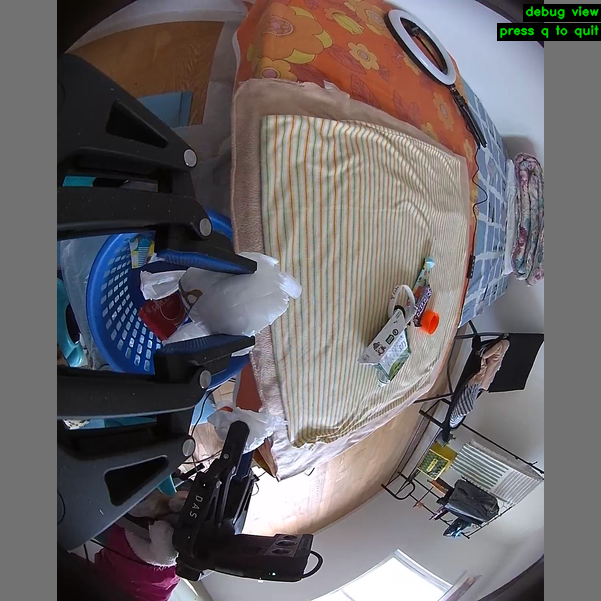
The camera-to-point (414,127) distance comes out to eleven inches.
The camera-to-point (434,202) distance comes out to fourteen inches.
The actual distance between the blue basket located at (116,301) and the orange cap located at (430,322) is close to twenty-two inches.
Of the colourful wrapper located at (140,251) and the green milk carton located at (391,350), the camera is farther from the green milk carton.
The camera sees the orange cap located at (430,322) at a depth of sixteen inches.
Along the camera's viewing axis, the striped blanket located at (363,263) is twelve inches out.
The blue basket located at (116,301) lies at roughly eleven inches from the camera.
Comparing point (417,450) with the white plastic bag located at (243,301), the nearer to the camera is the white plastic bag located at (243,301).
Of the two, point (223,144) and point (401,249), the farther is point (223,144).
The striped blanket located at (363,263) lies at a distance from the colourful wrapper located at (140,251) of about twelve inches.
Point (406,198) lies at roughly twelve inches from the camera.
